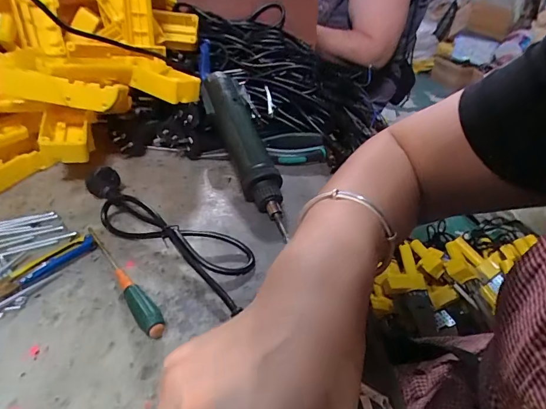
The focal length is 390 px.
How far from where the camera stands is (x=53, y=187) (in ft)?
1.404

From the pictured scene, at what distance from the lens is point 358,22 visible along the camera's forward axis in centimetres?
111.4

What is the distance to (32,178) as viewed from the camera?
1.440 feet

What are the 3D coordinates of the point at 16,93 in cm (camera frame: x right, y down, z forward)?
(-25.7, -11.2, 39.2)

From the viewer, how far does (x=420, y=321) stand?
1139 millimetres

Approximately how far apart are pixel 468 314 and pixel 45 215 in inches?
48.70

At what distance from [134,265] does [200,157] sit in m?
0.199

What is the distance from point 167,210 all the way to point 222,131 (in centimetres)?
13.1

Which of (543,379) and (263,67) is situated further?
(263,67)

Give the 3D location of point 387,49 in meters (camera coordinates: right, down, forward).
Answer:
(0.326, -0.442, 1.116)

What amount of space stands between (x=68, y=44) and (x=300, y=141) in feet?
1.022

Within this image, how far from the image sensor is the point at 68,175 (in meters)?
0.445

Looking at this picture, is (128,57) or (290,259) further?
(128,57)

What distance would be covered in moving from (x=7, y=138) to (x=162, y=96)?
0.170 meters

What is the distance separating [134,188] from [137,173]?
0.098 ft

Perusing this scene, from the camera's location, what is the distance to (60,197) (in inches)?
16.26

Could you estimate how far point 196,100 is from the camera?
1.582ft

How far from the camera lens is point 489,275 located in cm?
117.4

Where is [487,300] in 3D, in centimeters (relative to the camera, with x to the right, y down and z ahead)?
(60.4, 27.1, 110.3)

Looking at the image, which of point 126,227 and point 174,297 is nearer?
point 174,297

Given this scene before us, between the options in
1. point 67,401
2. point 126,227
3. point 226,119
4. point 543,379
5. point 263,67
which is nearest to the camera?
point 543,379

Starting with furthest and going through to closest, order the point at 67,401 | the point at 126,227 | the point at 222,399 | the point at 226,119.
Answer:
the point at 226,119 > the point at 126,227 > the point at 67,401 > the point at 222,399

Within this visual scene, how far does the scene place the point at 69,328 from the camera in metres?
0.287
